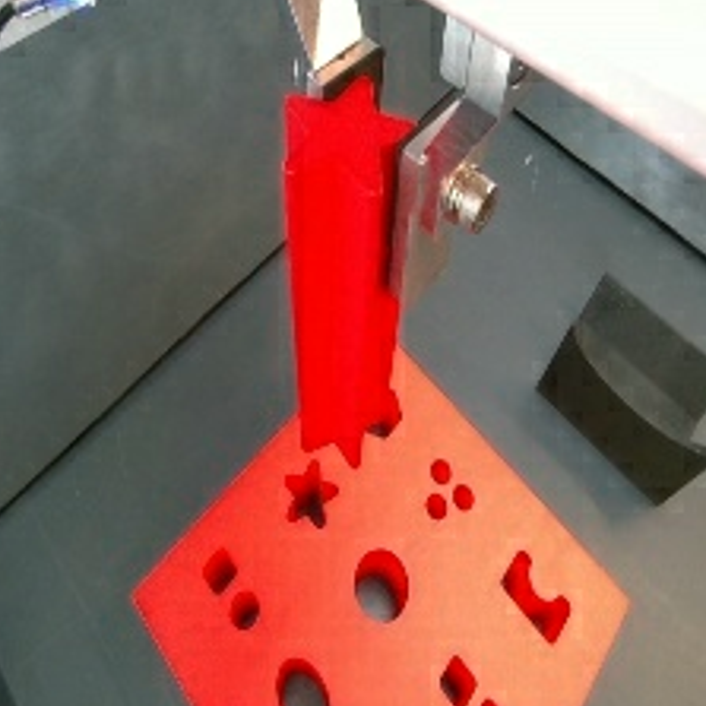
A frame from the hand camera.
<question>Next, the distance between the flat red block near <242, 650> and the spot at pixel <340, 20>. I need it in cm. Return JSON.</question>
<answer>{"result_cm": 27.4}</answer>
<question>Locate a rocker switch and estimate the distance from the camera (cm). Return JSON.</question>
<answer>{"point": null, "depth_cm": null}</answer>
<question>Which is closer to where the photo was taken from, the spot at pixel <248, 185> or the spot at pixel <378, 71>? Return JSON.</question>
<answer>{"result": "spot at pixel <378, 71>"}</answer>
